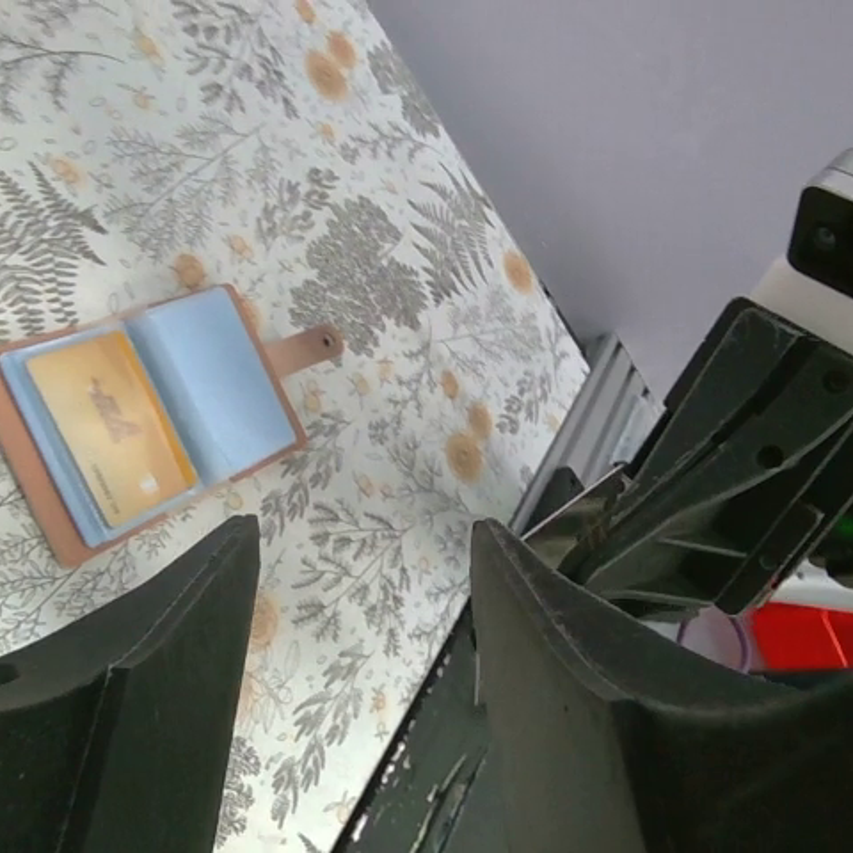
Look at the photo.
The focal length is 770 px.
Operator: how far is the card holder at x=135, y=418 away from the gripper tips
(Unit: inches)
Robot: 9.9
